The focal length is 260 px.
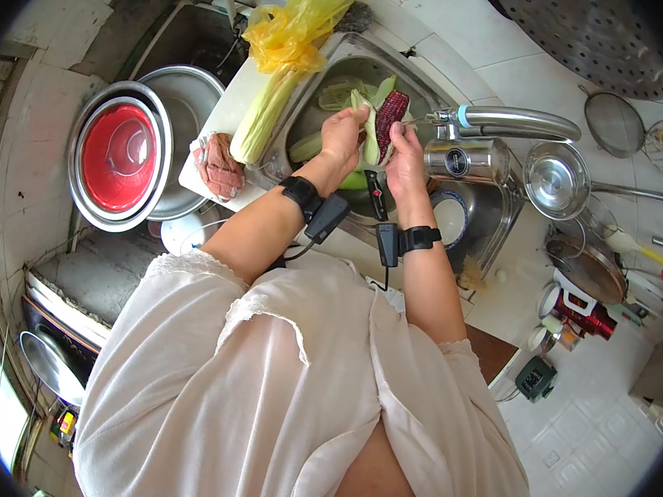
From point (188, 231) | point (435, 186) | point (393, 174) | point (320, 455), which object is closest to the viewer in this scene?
point (320, 455)

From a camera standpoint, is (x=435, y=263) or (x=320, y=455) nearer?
(x=320, y=455)

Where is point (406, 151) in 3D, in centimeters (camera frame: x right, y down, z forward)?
(12.3, -15.8, 38.1)

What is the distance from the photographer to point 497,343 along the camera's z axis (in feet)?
3.875

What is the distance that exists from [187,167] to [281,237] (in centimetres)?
25.3

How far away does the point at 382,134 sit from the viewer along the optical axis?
406 mm

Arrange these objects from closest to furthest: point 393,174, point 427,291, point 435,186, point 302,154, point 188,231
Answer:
point 427,291
point 393,174
point 302,154
point 435,186
point 188,231

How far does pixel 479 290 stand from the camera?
70.4 centimetres

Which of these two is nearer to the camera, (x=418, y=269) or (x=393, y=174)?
(x=418, y=269)

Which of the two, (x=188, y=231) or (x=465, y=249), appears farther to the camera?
(x=188, y=231)

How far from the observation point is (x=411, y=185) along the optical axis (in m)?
0.386

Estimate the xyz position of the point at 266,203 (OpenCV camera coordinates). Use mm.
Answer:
(-85, -59, 322)

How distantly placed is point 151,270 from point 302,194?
214 millimetres

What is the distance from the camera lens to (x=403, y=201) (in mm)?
409

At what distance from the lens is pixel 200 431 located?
0.336ft

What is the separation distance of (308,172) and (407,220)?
0.174m

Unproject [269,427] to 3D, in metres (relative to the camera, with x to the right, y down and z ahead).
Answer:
(-0.037, 0.106, 0.120)

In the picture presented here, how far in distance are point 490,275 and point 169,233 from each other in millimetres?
1183

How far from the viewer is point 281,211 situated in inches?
12.81

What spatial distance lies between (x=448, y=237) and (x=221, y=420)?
74.3 centimetres

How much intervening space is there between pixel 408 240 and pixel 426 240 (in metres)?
0.030

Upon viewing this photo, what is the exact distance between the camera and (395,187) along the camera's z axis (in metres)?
0.417

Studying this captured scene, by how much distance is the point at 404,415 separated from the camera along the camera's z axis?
152 millimetres
